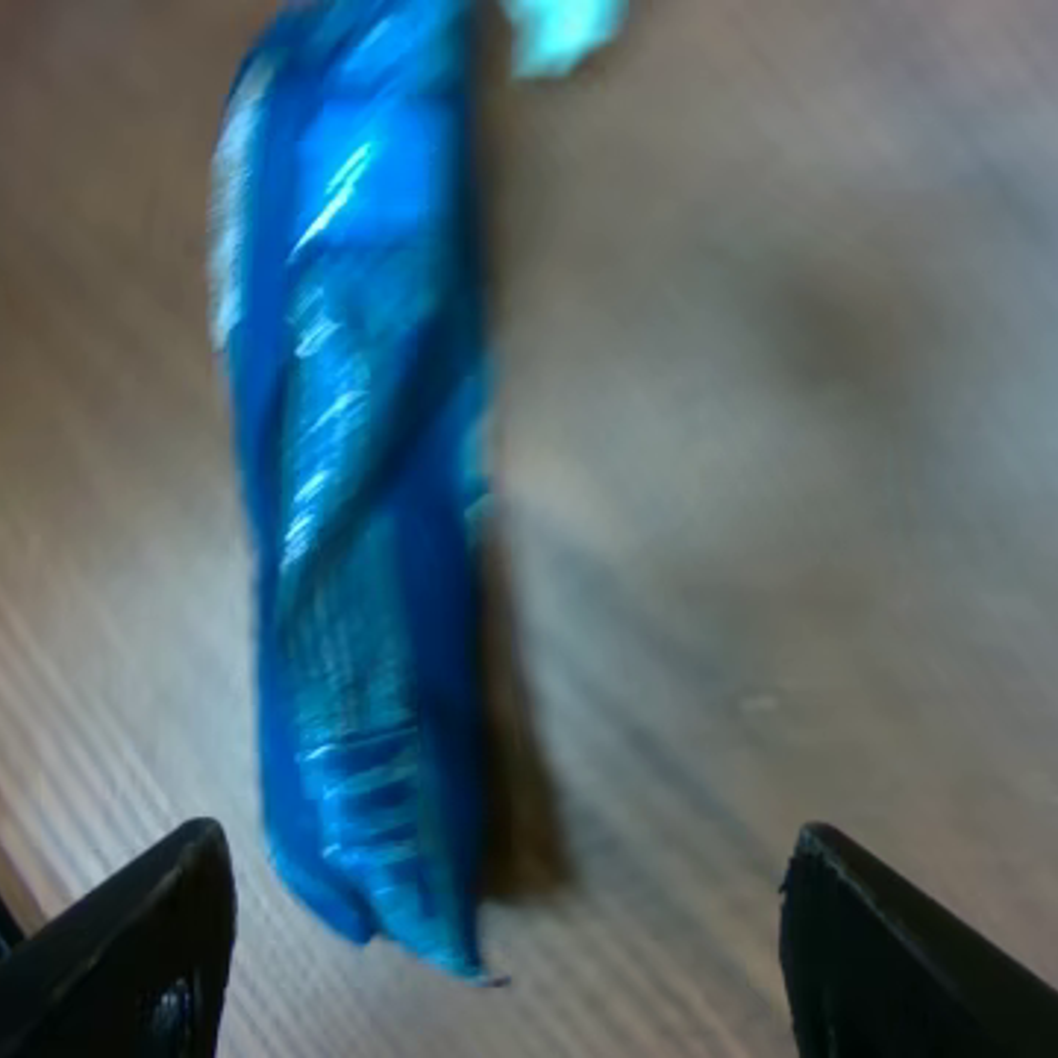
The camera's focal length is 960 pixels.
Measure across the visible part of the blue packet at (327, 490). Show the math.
Actual size ≈ 4.9 cm
Edges: (241, 495), (487, 483)
Apparent size = √((487 - 241)² + (495 - 483)²) = 246 px
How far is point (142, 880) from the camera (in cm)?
7.9
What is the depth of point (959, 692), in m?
0.172
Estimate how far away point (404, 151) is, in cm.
16.2
